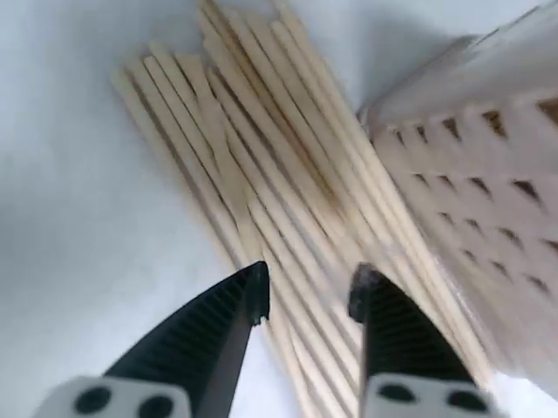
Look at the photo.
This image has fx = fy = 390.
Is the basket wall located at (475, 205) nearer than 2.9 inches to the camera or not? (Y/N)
N

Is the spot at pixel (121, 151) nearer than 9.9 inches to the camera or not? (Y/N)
Y

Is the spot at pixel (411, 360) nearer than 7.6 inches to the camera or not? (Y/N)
Y

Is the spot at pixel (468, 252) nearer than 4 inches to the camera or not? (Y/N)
N

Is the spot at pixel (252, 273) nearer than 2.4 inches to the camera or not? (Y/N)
N

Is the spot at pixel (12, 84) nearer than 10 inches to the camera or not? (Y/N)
Y

